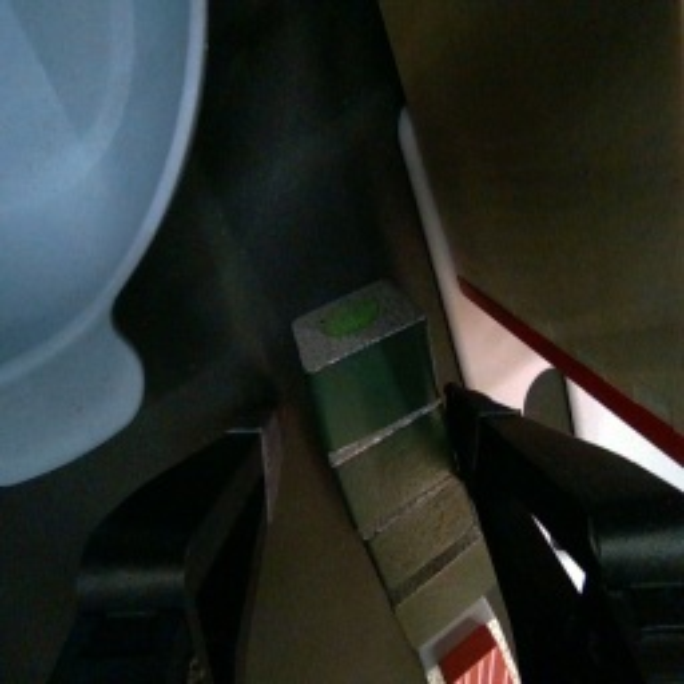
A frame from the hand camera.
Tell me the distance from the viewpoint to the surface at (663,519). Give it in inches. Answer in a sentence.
The estimated depth of the surface at (663,519) from the camera is 2.8 in.
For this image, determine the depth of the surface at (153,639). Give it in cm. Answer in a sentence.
In this image, the depth of the surface at (153,639) is roughly 6.9 cm.
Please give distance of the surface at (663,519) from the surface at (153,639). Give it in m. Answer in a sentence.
The actual distance between the surface at (663,519) and the surface at (153,639) is close to 0.088 m.
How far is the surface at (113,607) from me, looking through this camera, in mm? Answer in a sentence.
The camera is separated from the surface at (113,607) by 69 mm.
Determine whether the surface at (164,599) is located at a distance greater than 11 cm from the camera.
no
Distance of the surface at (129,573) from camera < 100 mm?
yes
